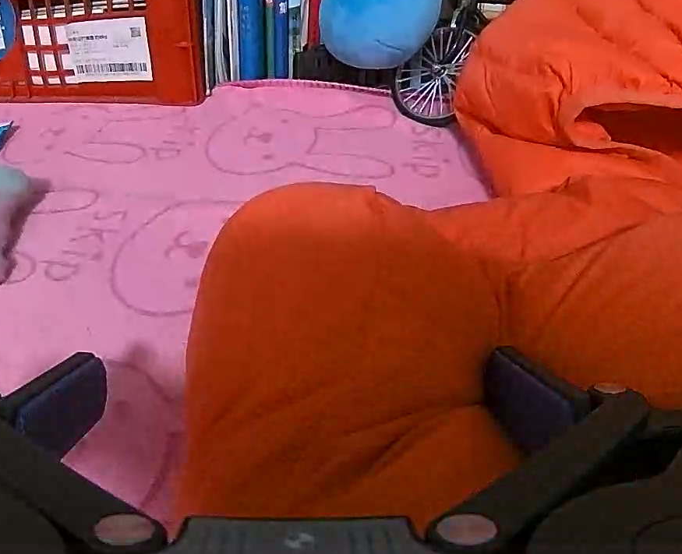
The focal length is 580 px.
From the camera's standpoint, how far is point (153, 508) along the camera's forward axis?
0.135 m

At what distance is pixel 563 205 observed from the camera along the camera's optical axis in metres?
0.168

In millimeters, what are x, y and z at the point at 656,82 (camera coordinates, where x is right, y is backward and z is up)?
(127, -198, 73)

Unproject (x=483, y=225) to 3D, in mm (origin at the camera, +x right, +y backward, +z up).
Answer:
(41, -164, 14)

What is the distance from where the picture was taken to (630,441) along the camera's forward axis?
8.3 centimetres

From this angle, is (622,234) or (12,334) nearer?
(622,234)

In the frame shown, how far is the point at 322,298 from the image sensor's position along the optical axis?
11.9cm

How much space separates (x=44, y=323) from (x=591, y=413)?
0.171m

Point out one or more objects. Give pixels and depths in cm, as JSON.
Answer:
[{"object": "hood", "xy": [666, 89], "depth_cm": 19.6}, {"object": "red crate", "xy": [19, 4], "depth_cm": 30.5}, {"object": "blue plush ball", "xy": [378, 4], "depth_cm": 27.5}, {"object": "toy bicycle", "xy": [436, 66], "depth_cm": 30.9}, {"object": "orange puffer jacket", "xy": [612, 277], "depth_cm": 14.2}]

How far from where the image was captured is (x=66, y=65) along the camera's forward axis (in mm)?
328

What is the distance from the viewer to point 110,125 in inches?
12.08

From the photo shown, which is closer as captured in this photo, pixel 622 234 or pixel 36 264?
pixel 622 234

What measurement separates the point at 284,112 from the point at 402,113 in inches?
2.61

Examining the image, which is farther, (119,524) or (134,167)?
(134,167)

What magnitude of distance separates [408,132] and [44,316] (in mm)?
203

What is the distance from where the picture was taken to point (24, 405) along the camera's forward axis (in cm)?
9.3

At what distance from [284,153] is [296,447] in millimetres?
197

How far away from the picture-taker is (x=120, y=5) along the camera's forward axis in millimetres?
300
